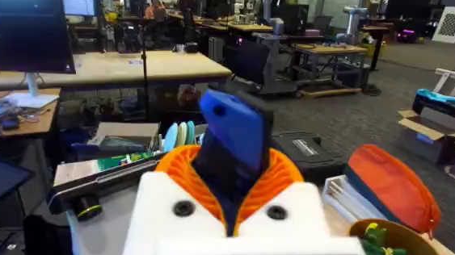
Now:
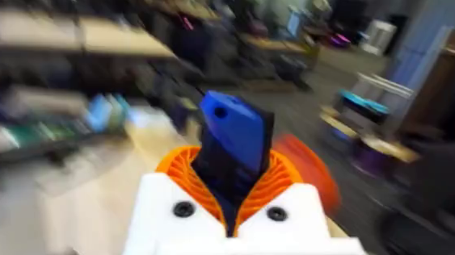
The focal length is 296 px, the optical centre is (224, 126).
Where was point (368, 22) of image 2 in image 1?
[440, 10]
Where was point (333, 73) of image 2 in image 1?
[404, 73]
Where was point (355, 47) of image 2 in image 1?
[426, 39]
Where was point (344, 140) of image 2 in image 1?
[429, 144]
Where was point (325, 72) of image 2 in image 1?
[394, 72]
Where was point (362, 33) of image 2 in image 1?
[435, 24]
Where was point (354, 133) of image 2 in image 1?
[439, 135]
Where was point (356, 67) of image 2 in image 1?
[431, 61]
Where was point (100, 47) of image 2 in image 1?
[165, 76]
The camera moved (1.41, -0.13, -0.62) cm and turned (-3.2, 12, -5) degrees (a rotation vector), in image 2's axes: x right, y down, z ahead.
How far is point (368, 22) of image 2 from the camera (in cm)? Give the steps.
Match in image 1: (440, 10)
Lens distortion: small
Corrected for the turn = (440, 10) rotated by (3.2, -12, 5) degrees = (368, 21)
Disparity in y = 21 - 22 = -1 px, too small to triangulate
Depth by eye ~ 568.3 cm
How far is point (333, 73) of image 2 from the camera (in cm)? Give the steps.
Match in image 1: (404, 73)
Lens distortion: small
Corrected for the turn = (404, 73) rotated by (3.2, -12, 5) degrees = (333, 74)
Disparity in y = 74 - 73 = 1 px, too small to triangulate
Depth by eye ~ 634.1 cm
